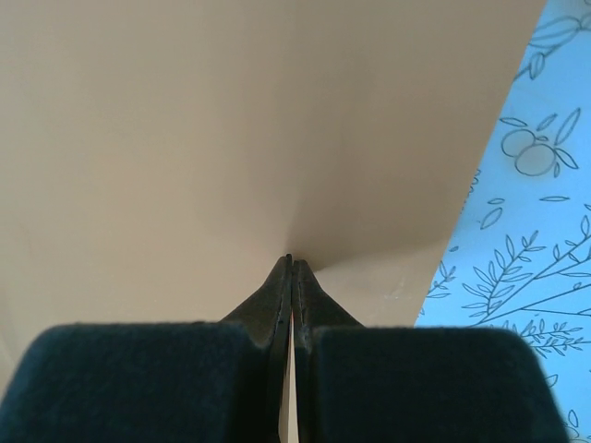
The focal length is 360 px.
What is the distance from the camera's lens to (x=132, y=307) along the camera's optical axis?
206mm

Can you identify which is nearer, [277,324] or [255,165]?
[277,324]

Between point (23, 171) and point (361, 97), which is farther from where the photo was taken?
point (23, 171)

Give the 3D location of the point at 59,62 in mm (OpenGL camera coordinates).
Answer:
(-96, 64, -146)

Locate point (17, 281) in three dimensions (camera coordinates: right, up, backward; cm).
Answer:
(-18.3, -4.0, -23.5)

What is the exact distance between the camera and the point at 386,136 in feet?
0.387

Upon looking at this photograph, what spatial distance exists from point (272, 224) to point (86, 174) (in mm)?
95

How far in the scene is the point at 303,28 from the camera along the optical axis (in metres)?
0.111

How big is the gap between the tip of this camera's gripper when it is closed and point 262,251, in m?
0.016

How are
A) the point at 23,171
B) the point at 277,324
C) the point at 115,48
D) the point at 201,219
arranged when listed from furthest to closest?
the point at 23,171 → the point at 201,219 → the point at 115,48 → the point at 277,324

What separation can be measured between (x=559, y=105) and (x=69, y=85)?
17.6 cm

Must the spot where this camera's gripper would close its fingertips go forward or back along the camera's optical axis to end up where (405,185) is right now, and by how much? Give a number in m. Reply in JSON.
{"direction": "back", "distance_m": 0.026}

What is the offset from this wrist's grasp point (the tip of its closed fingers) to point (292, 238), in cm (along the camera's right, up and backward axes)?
(0.0, 1.2, 0.0)

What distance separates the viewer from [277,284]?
11.0 cm

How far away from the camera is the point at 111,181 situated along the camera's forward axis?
16.7 centimetres

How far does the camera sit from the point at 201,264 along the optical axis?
17.3 centimetres

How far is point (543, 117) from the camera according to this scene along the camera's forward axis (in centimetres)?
10.2

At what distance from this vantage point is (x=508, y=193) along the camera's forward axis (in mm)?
114

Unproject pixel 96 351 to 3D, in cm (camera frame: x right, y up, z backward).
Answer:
(-1.9, -1.2, -3.3)

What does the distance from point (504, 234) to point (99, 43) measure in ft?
0.530

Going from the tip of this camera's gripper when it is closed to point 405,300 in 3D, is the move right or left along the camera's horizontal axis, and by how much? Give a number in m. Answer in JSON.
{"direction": "right", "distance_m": 0.045}

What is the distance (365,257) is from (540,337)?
2.78 inches

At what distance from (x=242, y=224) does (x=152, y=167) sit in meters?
0.046

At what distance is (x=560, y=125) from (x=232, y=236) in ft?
0.402

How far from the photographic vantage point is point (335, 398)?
0.031m

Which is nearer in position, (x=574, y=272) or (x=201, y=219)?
(x=574, y=272)

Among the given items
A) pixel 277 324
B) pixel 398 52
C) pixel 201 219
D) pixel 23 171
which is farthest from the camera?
pixel 23 171
